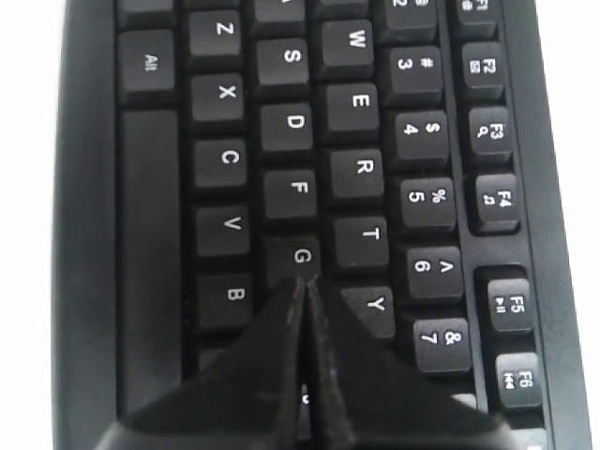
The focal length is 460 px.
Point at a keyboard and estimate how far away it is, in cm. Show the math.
Location: (250, 144)
Endpoints: (55, 225), (562, 225)
Span in pixels = 562 - 55 = 507 px
Real span ~ 14.4 cm
Depth = focal length * real span / span in pixels = 460 * 14.4 / 507 = 13.1 cm
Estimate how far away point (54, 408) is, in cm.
12.8
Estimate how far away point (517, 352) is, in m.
0.124
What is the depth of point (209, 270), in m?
0.128
